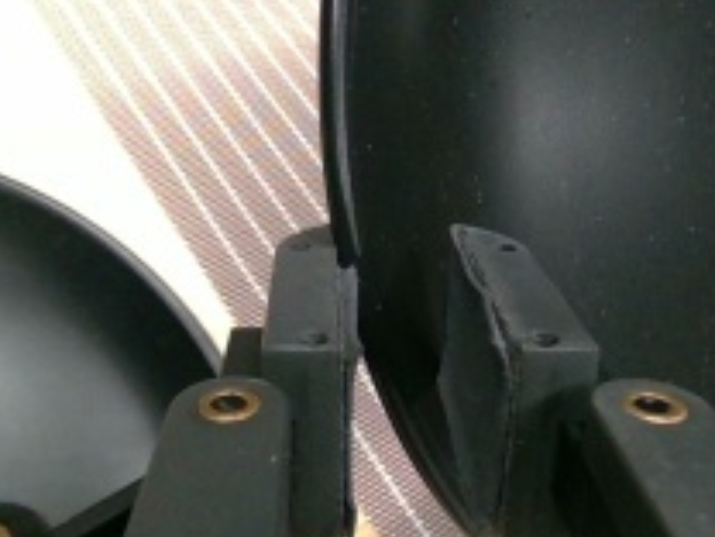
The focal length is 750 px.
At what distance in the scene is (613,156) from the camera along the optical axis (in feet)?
0.481

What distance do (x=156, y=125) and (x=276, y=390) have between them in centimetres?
20.6

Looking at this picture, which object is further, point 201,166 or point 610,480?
point 201,166

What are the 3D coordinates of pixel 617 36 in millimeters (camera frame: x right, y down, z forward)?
(48, -43, 139)

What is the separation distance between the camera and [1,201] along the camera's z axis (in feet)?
0.607

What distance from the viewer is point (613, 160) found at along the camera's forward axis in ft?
0.482

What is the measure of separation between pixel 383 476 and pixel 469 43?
0.460 ft

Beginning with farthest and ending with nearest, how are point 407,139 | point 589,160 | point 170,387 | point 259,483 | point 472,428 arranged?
point 170,387
point 589,160
point 407,139
point 472,428
point 259,483

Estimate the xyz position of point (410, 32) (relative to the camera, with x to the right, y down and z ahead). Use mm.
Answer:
(8, -34, 107)

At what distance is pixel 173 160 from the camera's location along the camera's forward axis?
0.834ft

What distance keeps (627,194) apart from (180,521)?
0.120 metres

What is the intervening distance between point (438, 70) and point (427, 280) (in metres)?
0.032

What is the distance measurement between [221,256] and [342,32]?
154 millimetres

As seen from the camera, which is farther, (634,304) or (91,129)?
(91,129)

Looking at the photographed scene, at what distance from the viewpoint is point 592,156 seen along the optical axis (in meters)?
0.144

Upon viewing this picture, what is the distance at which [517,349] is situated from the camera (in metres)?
0.076

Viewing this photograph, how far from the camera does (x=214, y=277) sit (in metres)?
0.236

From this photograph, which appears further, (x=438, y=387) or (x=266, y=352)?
(x=438, y=387)

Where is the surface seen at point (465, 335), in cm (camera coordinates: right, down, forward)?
(1.3, 0.8, 9.3)

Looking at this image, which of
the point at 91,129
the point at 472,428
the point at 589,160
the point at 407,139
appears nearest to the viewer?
the point at 472,428

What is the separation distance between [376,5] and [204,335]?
0.107 m

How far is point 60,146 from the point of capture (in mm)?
242

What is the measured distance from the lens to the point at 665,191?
154 millimetres
